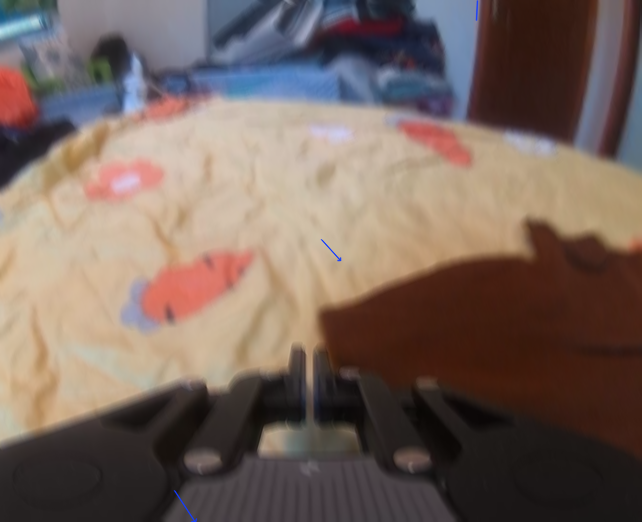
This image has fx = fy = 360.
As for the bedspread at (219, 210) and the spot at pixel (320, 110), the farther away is the spot at pixel (320, 110).
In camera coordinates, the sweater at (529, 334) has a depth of 18 cm.
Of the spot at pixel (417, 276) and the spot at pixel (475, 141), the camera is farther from the spot at pixel (475, 141).
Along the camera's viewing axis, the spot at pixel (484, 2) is 164 cm out.
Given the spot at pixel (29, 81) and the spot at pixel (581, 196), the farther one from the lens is the spot at pixel (29, 81).
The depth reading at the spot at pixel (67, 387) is 15 cm.
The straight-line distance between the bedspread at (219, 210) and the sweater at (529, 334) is 25 cm.
